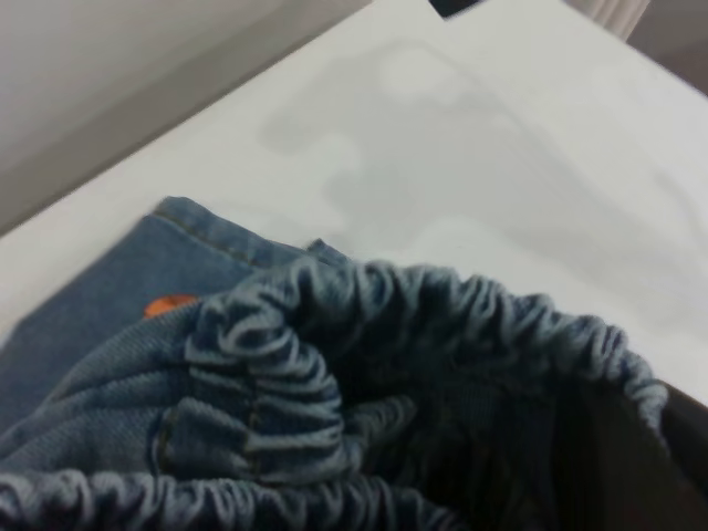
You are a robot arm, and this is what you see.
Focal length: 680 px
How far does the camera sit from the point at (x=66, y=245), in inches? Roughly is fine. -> 13in
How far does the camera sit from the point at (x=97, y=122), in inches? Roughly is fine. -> 16in
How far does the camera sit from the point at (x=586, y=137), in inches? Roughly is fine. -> 17in
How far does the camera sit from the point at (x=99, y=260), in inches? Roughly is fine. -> 12in
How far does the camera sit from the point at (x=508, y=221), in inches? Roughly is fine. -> 15in
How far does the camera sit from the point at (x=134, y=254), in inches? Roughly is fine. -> 13in
